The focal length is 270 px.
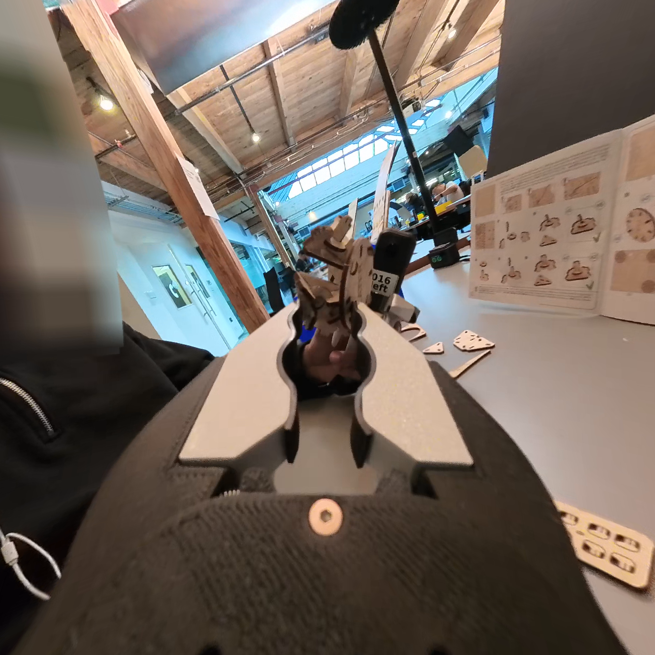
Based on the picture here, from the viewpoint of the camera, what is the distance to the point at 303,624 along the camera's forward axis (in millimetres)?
39

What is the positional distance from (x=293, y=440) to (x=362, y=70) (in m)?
6.13

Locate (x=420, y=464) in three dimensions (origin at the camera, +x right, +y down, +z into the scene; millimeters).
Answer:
(21, 31, 63)

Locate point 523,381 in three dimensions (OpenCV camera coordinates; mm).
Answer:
(176, 48, 246)

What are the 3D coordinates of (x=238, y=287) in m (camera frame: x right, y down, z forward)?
(-0.686, -0.307, 2.122)

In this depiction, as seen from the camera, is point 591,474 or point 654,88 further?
point 654,88

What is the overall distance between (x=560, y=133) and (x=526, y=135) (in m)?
0.06

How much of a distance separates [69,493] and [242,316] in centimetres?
197.3

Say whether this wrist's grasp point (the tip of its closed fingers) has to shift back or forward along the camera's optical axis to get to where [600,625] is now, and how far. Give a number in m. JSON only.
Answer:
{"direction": "back", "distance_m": 0.111}

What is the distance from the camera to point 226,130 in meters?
4.55

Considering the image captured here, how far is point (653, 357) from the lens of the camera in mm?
208

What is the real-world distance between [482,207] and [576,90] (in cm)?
13.8

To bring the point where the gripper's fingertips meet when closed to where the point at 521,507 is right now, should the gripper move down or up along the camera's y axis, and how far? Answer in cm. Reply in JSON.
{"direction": "down", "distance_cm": 5.1}

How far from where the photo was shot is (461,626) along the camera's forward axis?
0.127 ft

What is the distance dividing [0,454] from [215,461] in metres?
0.32

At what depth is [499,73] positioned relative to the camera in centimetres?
41.3

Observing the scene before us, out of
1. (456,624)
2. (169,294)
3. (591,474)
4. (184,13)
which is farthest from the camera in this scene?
(169,294)

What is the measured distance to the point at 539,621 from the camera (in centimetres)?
3.9

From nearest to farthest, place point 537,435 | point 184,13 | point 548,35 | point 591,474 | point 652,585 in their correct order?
point 652,585 < point 591,474 < point 537,435 < point 548,35 < point 184,13

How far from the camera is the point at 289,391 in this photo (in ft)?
0.27

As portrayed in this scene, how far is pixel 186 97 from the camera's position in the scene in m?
3.33

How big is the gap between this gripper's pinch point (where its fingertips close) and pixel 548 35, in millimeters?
468

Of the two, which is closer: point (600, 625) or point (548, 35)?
point (600, 625)

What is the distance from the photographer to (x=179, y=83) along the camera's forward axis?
6.450ft

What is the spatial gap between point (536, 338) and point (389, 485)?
0.32 metres

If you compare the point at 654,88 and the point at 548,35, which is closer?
the point at 654,88

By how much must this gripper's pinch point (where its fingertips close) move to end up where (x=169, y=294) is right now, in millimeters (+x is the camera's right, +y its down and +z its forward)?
(-2565, -514, 4304)
